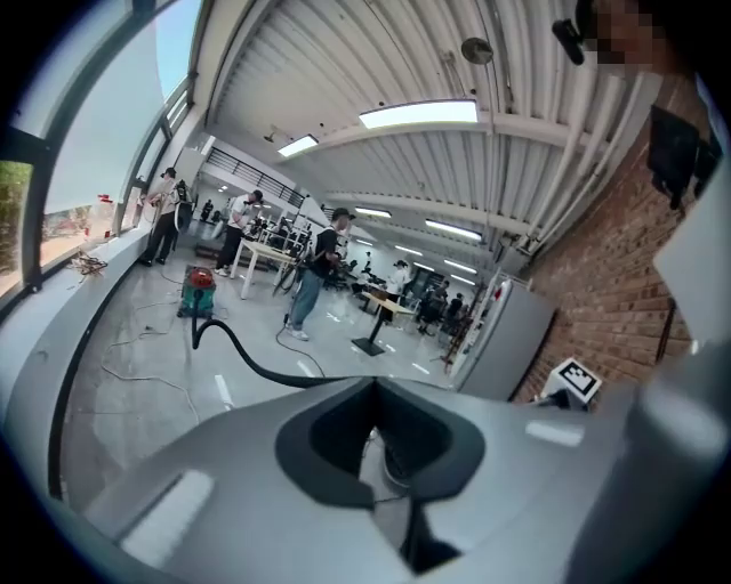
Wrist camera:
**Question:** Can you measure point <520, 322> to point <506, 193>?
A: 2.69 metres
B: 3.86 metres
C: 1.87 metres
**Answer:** C

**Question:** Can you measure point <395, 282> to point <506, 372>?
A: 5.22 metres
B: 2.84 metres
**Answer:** B

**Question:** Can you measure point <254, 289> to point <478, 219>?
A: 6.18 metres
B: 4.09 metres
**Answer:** B

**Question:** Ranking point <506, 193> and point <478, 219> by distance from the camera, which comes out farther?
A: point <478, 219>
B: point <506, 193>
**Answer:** A

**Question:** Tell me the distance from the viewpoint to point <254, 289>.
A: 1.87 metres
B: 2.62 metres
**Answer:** B

